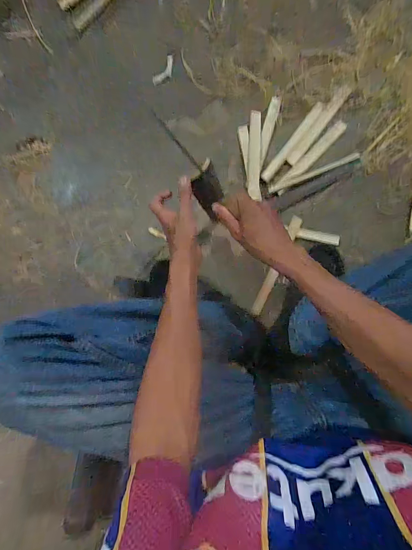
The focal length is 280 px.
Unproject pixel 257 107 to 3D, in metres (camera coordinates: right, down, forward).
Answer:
(0.120, -0.392, 0.667)

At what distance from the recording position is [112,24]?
2.269ft

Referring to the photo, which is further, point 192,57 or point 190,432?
point 192,57

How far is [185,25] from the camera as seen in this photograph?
2.249 ft

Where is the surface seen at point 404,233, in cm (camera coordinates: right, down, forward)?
(44.7, -9.4, 64.0)

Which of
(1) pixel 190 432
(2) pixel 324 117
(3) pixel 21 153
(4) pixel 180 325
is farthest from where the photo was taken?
(3) pixel 21 153

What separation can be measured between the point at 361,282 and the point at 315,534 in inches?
14.57

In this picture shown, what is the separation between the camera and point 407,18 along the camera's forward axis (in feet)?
2.11

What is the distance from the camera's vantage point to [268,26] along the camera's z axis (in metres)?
0.68

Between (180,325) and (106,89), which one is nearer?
(180,325)

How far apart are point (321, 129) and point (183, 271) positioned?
506 millimetres

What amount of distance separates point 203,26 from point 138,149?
34.0cm

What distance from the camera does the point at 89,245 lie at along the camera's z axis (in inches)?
27.56

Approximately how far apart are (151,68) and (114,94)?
0.11m

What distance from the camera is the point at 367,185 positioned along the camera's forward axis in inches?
25.38

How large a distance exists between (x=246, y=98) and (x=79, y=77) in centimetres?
40.7

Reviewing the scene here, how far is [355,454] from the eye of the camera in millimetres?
280

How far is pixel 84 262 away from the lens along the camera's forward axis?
27.08 inches

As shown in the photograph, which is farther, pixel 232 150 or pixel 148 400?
pixel 232 150

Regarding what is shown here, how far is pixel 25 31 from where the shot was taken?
2.360ft

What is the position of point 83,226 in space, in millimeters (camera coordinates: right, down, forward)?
(-306, -121, 712)

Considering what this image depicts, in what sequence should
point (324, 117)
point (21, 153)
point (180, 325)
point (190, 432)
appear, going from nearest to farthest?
1. point (190, 432)
2. point (180, 325)
3. point (324, 117)
4. point (21, 153)

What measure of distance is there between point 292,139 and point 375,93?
0.21m
